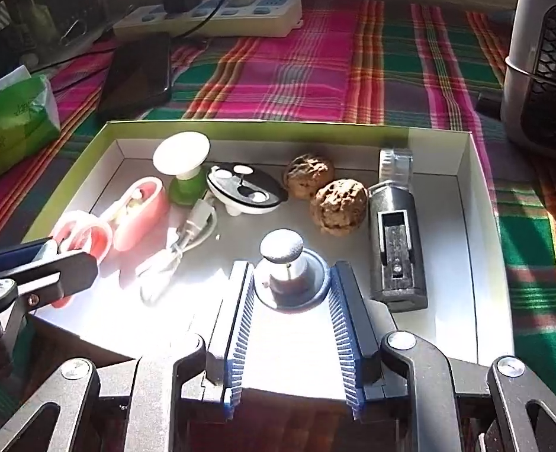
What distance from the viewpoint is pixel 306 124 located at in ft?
0.67

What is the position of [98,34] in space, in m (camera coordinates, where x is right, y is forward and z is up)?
(-0.294, 0.476, 0.297)

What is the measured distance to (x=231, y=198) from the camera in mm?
192

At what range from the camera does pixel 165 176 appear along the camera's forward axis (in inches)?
9.36

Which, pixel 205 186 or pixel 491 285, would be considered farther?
pixel 205 186

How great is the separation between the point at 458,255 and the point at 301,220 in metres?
0.09

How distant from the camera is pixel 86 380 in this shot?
6.8cm

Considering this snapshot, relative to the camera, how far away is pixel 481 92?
25.2cm

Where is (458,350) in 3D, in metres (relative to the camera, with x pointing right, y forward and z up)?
(0.082, 0.147, -0.060)

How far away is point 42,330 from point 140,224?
0.09m

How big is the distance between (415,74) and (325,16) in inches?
6.80

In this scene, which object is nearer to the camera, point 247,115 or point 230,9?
point 247,115

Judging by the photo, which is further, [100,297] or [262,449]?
[100,297]

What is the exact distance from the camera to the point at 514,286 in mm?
161

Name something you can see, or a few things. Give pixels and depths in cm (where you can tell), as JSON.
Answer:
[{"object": "pink case", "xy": [140, 213], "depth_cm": 20.3}, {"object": "white cable", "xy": [181, 252]}, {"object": "green-based white cup", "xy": [184, 163], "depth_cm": 20.2}, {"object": "metal knobbed weight", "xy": [288, 269], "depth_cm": 11.1}, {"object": "black-and-white oval gadget", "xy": [246, 189], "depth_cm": 19.8}]

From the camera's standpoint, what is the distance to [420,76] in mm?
287

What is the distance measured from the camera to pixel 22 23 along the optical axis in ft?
1.28

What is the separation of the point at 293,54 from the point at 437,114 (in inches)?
6.25
